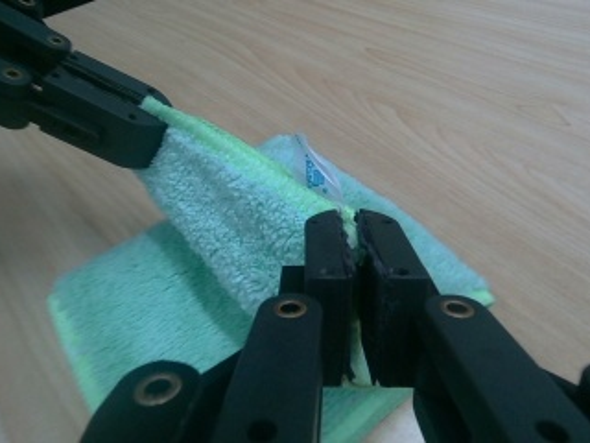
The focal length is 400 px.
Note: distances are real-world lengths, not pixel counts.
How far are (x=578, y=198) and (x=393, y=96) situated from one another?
0.126 metres

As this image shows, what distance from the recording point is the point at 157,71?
324mm

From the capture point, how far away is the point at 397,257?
82 millimetres

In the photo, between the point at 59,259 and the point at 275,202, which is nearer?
the point at 275,202

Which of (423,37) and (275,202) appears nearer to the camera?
(275,202)

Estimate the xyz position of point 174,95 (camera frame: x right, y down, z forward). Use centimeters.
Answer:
(-8.7, -9.2, 29.4)

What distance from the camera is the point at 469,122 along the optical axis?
0.234 metres

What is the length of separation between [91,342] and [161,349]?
0.030 meters

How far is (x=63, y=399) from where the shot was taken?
0.153 meters

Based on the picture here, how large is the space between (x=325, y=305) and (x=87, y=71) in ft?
0.420

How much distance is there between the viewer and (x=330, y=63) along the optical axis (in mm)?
300

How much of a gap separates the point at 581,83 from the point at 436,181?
0.137 metres

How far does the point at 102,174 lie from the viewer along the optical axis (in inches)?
9.52

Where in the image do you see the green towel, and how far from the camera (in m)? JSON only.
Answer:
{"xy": [220, 213], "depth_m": 0.116}

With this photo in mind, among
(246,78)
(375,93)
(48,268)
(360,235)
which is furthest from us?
(246,78)

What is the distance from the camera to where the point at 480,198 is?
0.193m

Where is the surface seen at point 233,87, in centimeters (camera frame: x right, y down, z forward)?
(-4.4, -9.7, 29.2)

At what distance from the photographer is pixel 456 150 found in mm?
219
